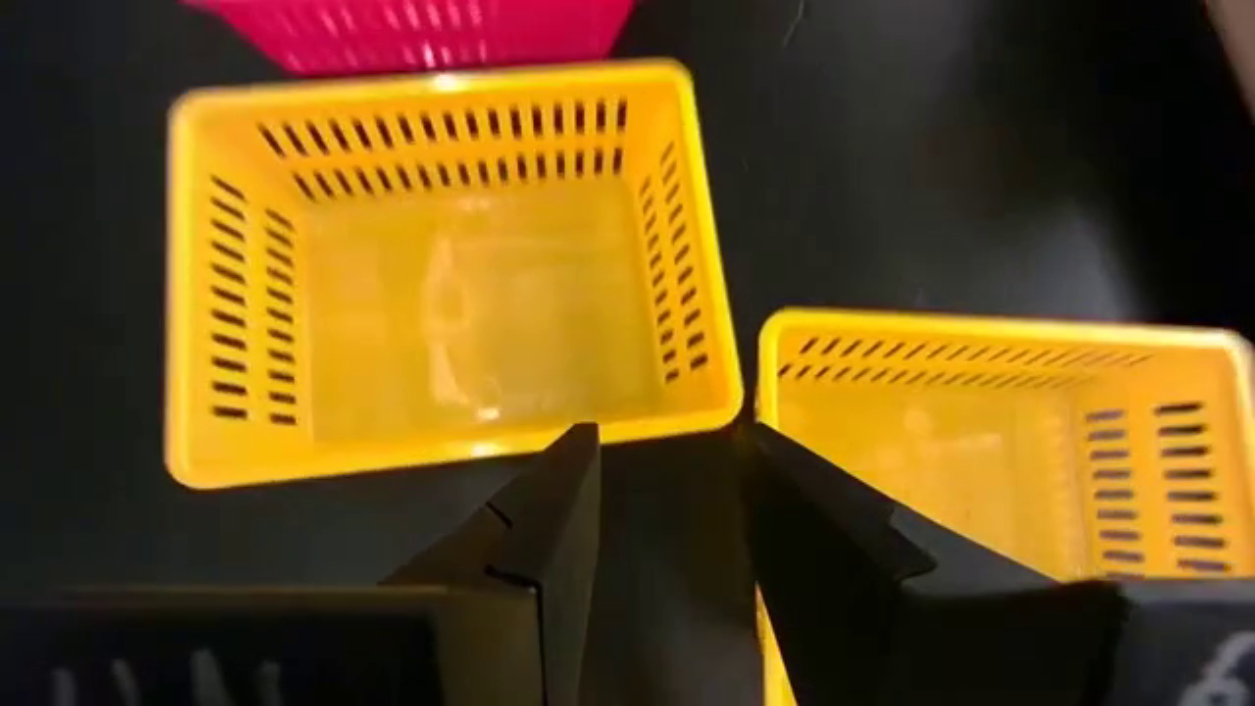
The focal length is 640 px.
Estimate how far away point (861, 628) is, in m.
0.065
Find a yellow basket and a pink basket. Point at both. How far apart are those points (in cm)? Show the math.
Yellow basket: at (442, 265), depth ≈ 23.6 cm
Pink basket: at (410, 30), depth ≈ 22.0 cm
Difference in the image plane ≈ 8.0 cm
Depth difference = 23.6 - 22.0 = 1.6 cm
Total distance = √(difference in the image plane² + depth difference²) = √(8.0² + 1.6²) = 8.2 cm
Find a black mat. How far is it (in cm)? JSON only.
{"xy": [922, 159], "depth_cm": 25.9}
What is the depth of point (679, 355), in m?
0.209
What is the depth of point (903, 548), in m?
0.065
